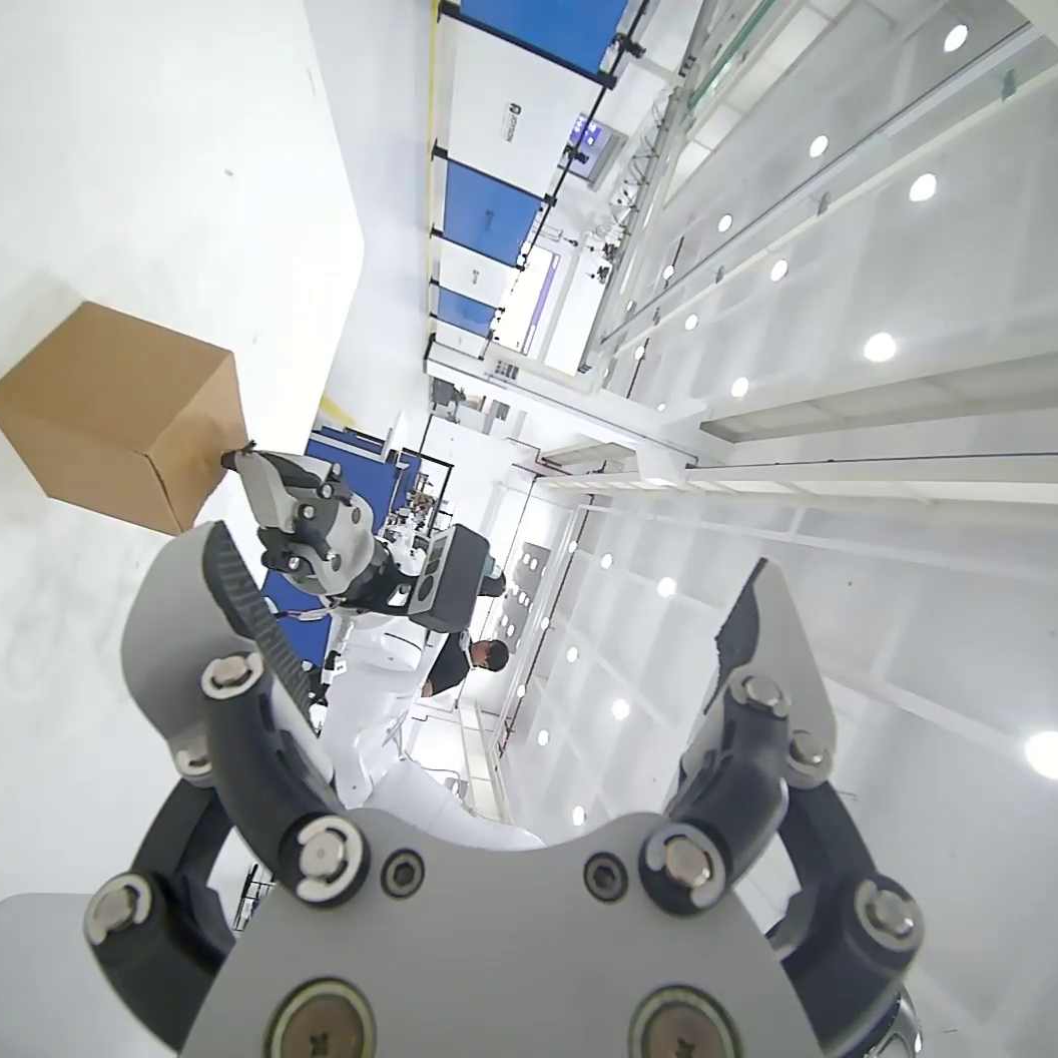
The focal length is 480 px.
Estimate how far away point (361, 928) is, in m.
0.050
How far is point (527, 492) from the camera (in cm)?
724.2
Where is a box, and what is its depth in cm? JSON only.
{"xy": [116, 410], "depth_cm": 22.3}
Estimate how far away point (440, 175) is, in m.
3.959
